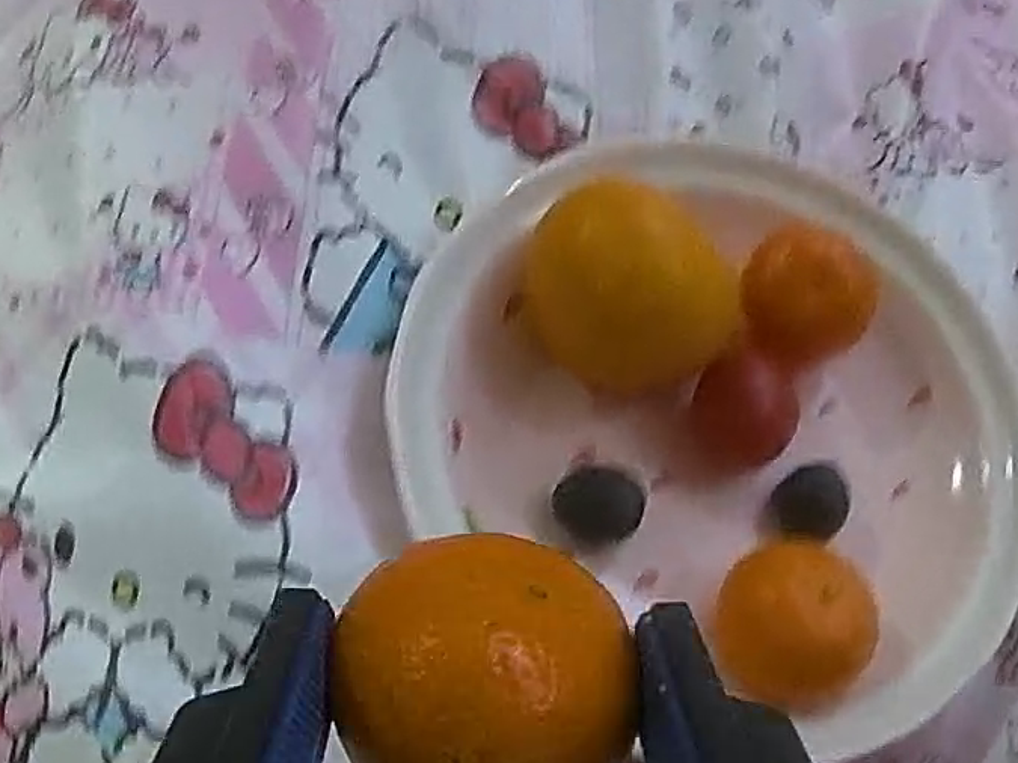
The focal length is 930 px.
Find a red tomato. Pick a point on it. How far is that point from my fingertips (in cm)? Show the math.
Where the fingertips would meet: pixel (479, 632), depth ≈ 13.1 cm
Red tomato: pixel (739, 412), depth ≈ 25.7 cm
Forward = object depth − fingertip depth = 25.7 − 13.1 = 12.6 cm
Right of the fingertips ≈ 7.4 cm
Down from the fingertips ≈ -2.9 cm
Total distance = √(forward² + right² + down²) = √(12.6² + 7.4² + (-2.9)²) = 14.9 cm
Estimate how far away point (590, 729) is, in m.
0.104
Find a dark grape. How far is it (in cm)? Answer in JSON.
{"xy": [815, 501], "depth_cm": 25.5}
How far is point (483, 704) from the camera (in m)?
0.102
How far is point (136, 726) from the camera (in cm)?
20.2
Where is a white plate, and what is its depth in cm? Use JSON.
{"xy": [923, 412], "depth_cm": 28.0}
